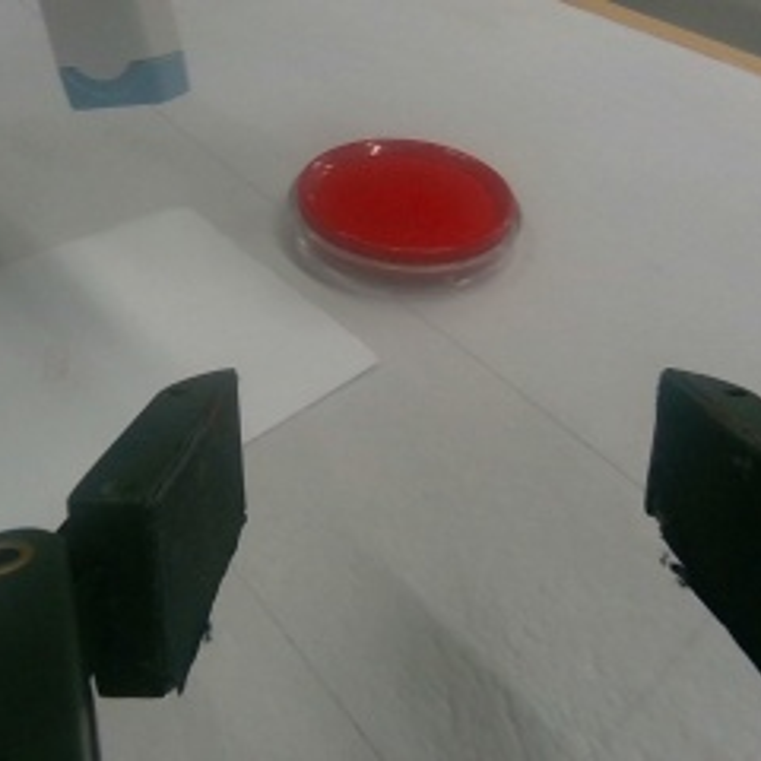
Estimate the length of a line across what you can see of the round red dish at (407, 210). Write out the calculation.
Actual size ≈ 7.3 cm
Opposite edges: (295, 199), (513, 212)
Apparent size = √((513 - 295)² + (212 - 199)²) = 218 px
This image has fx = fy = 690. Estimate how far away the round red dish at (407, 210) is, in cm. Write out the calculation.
Depth = focal length · actual size / apparent size = 690 · 7.3 / 218 = 23.1 cm
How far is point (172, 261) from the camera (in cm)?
22.4
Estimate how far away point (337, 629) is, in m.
0.142
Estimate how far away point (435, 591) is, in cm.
15.0
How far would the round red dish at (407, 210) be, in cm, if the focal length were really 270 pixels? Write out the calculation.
Depth = focal length · actual size / apparent size = 270 · 7.3 / 218 = 9.0 cm
